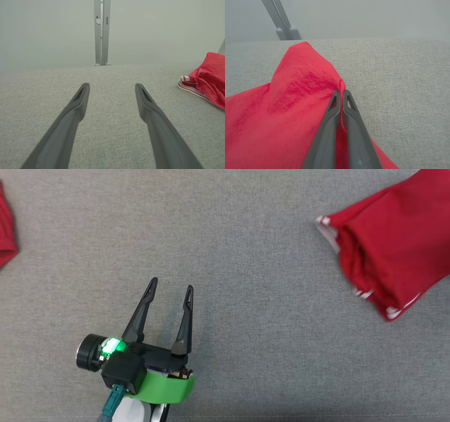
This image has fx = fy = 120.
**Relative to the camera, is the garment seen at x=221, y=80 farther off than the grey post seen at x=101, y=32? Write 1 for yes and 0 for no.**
0

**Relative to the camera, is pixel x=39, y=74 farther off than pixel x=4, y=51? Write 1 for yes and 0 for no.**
0

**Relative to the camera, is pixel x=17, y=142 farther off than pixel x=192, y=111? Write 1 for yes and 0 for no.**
0

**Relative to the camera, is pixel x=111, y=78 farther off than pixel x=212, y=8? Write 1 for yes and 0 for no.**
0

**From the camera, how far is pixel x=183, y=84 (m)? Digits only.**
0.308

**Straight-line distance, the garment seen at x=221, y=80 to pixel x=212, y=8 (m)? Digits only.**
0.783

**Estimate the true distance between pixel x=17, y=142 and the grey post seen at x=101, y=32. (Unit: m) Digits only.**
0.602

